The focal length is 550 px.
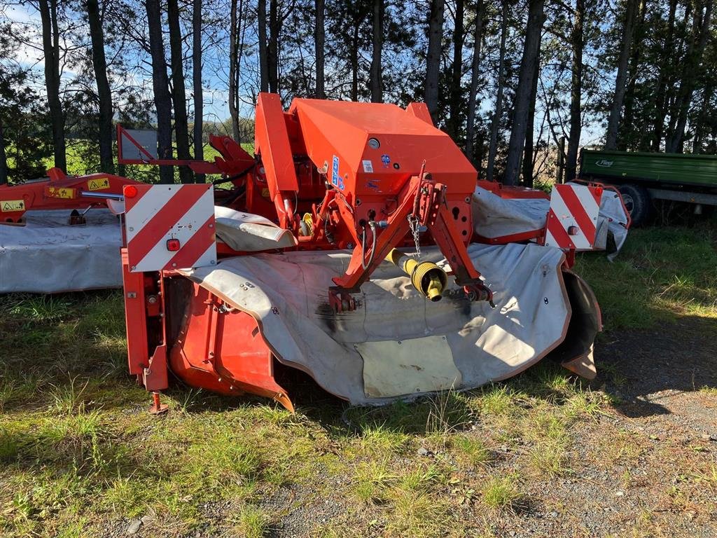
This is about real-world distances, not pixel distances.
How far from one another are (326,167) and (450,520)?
2.31 metres

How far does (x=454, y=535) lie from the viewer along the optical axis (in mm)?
2170

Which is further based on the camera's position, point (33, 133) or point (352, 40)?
point (352, 40)

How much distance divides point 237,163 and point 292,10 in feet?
34.8

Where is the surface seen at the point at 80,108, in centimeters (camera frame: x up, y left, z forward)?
(414, 717, 1405)

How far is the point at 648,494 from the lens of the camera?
8.03 feet

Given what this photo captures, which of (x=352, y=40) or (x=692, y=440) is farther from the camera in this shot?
(x=352, y=40)

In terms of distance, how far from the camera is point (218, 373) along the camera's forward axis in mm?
3072

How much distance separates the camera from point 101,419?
118 inches

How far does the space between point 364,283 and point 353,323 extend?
0.28m

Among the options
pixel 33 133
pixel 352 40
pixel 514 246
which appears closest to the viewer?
pixel 514 246

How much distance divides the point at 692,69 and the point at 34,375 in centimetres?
1662

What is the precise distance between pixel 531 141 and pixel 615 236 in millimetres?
12027

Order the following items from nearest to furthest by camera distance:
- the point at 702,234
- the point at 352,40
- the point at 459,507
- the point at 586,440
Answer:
the point at 459,507, the point at 586,440, the point at 702,234, the point at 352,40

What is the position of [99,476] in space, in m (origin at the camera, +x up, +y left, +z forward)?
(-0.95, 1.18, 2.48)

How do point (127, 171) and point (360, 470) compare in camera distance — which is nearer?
point (360, 470)

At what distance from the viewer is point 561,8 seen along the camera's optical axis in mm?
16656

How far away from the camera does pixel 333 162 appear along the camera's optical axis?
11.6ft

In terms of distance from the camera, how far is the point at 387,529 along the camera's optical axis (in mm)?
2195

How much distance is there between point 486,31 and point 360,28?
4824mm

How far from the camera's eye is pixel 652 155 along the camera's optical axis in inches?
388

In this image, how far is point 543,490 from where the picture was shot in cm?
247

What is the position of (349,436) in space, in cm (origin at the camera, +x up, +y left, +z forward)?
(-89, 5, 290)
